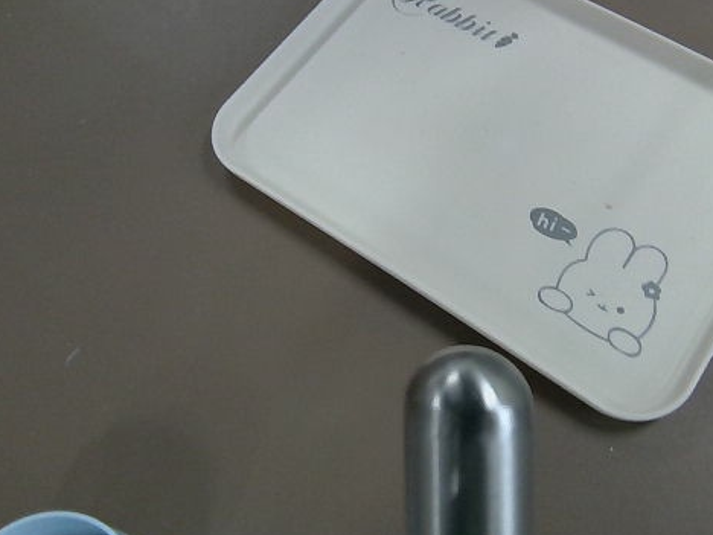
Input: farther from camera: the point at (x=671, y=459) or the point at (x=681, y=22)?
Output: The point at (x=681, y=22), I'd say.
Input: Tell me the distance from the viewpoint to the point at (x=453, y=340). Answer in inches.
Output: The point at (x=453, y=340) sits about 14.6 inches away.
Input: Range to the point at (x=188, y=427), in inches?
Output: About 14.5 inches from the camera.
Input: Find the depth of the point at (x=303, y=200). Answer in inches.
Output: The camera is 16.2 inches from the point at (x=303, y=200).
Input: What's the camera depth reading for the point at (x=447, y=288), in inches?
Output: Around 15.0 inches.
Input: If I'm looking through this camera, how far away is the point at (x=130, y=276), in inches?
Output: I'd say 16.1 inches.
